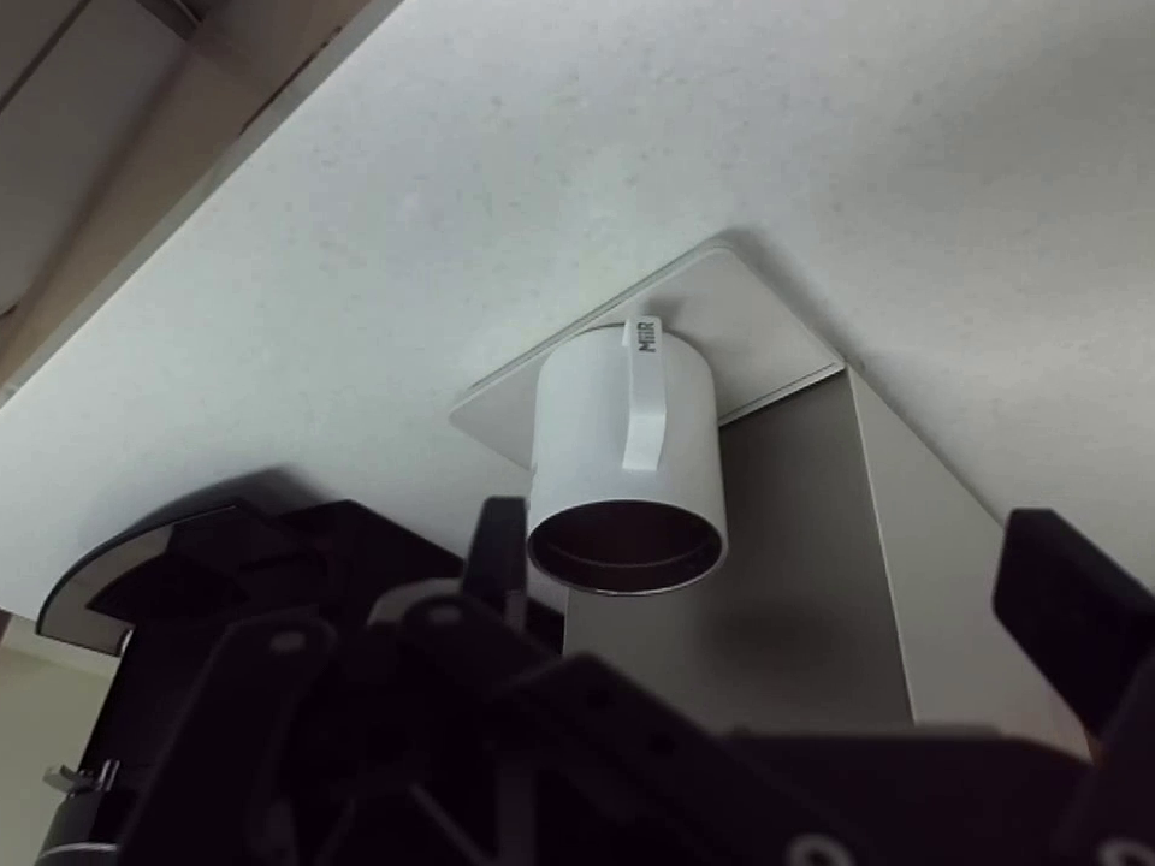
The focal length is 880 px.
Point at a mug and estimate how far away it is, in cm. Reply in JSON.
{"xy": [591, 415], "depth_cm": 36.4}
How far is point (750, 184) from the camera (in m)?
0.364
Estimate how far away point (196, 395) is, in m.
0.487
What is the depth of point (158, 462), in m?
0.540
